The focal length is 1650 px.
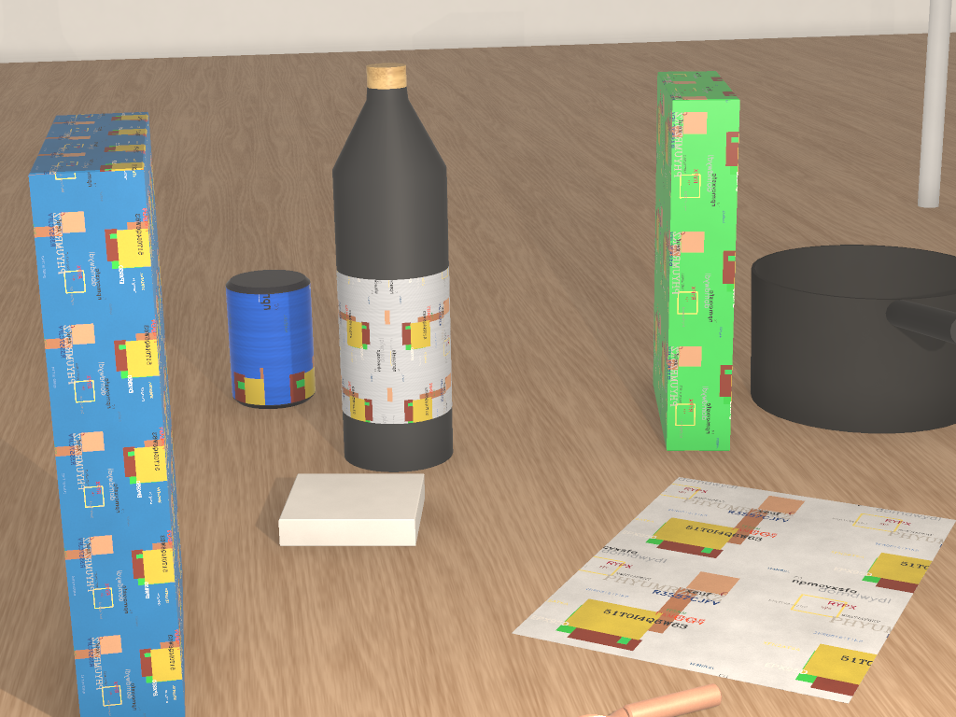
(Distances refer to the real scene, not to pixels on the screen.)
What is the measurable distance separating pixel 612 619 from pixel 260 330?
0.512 meters

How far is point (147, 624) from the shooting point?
89.7 cm

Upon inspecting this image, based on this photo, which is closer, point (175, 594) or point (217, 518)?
point (175, 594)

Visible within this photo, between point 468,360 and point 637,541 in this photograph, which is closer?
point 637,541

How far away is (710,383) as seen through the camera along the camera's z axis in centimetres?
130.9

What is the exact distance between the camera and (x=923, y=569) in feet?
3.603

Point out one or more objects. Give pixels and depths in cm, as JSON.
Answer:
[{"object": "pot", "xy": [855, 339], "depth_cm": 133.8}]

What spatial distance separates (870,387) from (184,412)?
0.587 m

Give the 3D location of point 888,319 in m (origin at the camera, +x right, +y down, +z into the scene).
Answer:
(0.330, -0.031, 1.324)

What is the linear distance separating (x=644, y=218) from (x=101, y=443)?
1.415 metres

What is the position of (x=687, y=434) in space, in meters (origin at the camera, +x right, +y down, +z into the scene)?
(0.168, 0.061, 1.322)

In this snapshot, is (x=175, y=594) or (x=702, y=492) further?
(x=702, y=492)

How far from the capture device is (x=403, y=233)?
48.75 inches

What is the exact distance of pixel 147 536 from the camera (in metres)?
0.883

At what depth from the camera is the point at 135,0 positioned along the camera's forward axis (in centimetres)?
414.5

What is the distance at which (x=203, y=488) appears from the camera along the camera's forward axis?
4.146ft

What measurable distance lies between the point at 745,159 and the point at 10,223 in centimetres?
113.6

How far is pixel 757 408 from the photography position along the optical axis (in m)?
1.427
